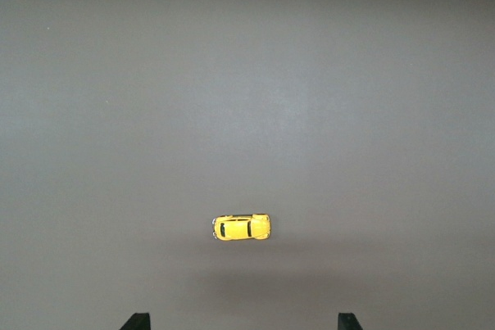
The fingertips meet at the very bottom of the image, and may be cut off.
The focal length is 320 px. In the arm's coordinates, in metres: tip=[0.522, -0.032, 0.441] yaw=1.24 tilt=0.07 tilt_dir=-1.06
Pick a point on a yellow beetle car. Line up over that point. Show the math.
Yellow beetle car: pixel (241, 227)
Going straight down, the gripper lands at: (270, 197)
Offset right in the picture ≈ -0.053 m
Offset up in the picture ≈ -0.049 m
Picture right, in the arm's axes = (cos(yaw), sin(yaw)) = (cos(1.24), sin(1.24)) = (0.325, 0.946)
Picture up, in the arm's axes = (-sin(yaw), cos(yaw)) = (-0.946, 0.325)
Move = offset right × picture right + offset up × picture up = -0.053 × (0.325, 0.946) + (-0.049) × (-0.946, 0.325) = (0.029, -0.066) m
New position = tip + move = (0.522, -0.032) + (0.029, -0.066) = (0.551, -0.098) m
Length of the move = √(0.029² + (-0.066)²) = 0.072 m
Lined up already (within 0.02 m)? 0.072 ≥ 0.02, so no
